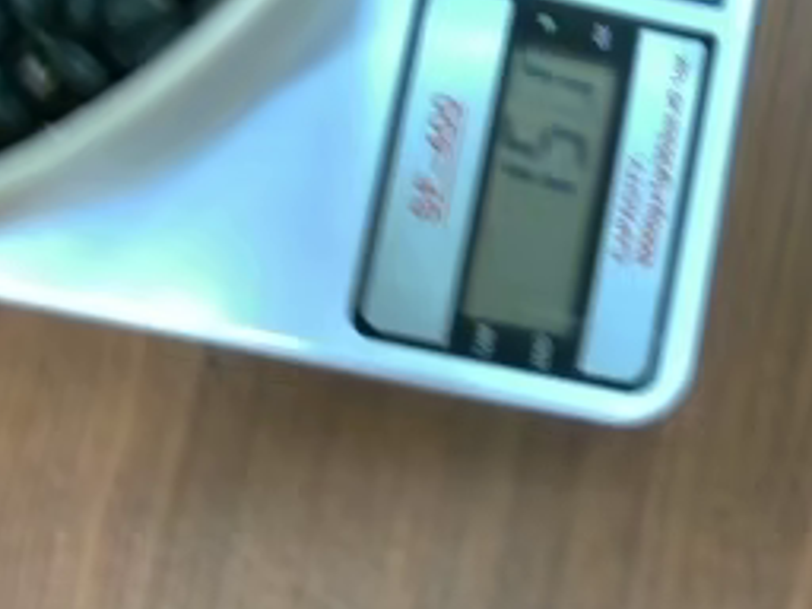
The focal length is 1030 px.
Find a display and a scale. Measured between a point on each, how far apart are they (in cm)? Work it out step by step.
Display: pixel (553, 137), depth: about 18.6 cm
Scale: pixel (432, 229), depth: about 18.3 cm
Difference across the image: about 2.7 cm
Depth difference = 18.6 - 18.3 = 0.3 cm
Straight-line distance = sqrt(difference across the image^2 + depth difference^2) = sqrt(2.7^2 + 0.3^2) = 2.7 cm
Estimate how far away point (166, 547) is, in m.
0.198
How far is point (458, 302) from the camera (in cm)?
18.2
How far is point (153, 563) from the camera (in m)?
0.198
